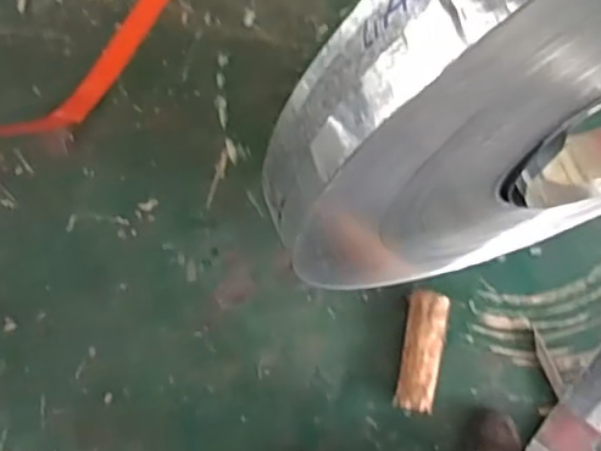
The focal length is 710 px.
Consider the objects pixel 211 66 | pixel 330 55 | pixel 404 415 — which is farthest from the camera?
pixel 211 66

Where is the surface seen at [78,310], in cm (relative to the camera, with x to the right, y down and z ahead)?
(-44.8, 17.1, 142.8)

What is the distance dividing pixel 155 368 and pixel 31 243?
0.369 metres

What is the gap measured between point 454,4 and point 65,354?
3.799ft

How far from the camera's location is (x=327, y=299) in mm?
1420

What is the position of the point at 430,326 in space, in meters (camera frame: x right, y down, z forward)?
(0.248, 0.191, 1.370)

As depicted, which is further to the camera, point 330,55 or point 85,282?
point 85,282

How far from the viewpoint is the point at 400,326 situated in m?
1.427

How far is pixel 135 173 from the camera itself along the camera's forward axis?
1.486 meters

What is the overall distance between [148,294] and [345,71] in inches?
38.74

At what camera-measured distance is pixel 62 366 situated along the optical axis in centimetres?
139.4

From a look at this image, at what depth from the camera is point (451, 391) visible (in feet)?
4.561

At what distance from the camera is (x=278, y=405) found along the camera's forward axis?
4.502 feet

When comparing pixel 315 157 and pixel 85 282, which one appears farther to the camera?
pixel 85 282

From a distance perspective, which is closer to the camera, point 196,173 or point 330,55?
point 330,55

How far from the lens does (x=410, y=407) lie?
1340 millimetres

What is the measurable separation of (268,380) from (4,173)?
27.99 inches

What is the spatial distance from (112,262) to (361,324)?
52.1 centimetres

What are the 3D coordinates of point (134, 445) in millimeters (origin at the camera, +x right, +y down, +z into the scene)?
(-319, 423, 1366)

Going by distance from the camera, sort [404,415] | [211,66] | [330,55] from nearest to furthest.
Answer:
[330,55] < [404,415] < [211,66]

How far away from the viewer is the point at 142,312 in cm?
143.7

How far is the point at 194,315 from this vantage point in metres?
1.434

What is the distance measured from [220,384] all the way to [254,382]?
0.069 metres
